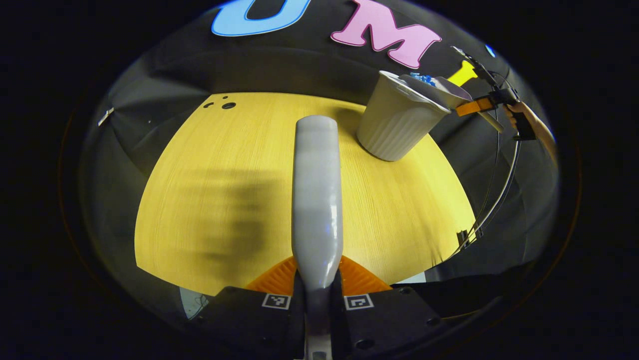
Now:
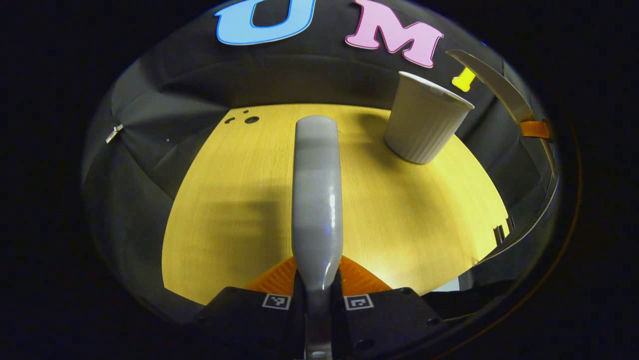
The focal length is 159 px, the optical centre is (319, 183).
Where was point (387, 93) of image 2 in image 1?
[364, 89]
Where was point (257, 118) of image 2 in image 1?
[235, 104]
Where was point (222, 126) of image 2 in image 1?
[201, 110]
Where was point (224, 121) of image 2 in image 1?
[203, 105]
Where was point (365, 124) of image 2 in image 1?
[340, 118]
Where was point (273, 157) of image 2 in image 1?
[245, 144]
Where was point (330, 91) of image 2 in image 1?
[311, 82]
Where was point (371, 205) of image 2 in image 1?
hidden
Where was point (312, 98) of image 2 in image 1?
[292, 88]
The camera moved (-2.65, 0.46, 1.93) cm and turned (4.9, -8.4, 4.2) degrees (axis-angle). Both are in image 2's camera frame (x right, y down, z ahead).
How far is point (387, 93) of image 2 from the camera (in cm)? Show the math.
Match in image 1: (364, 89)
Lens distortion: too large to triangulate
Depth by eye ≈ 47.2 cm
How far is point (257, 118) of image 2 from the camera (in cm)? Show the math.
Match in image 1: (235, 104)
Lens distortion: too large to triangulate
Depth by eye ≈ 47.8 cm
